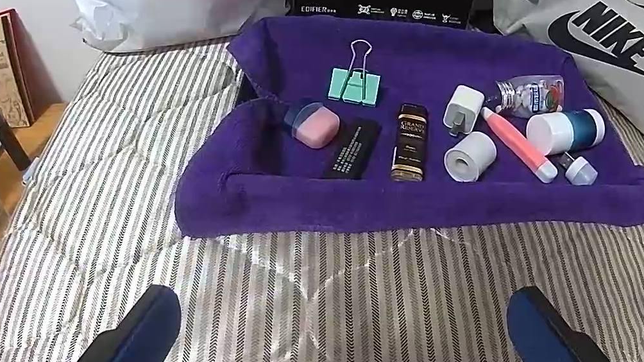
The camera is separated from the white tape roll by 27.6 cm.
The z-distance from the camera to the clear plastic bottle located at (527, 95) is 32.5 cm.
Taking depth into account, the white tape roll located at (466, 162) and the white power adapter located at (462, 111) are 5.4 cm apart.
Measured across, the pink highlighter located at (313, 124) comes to 4.0 cm.
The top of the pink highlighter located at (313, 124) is 2.6 cm above the bed.
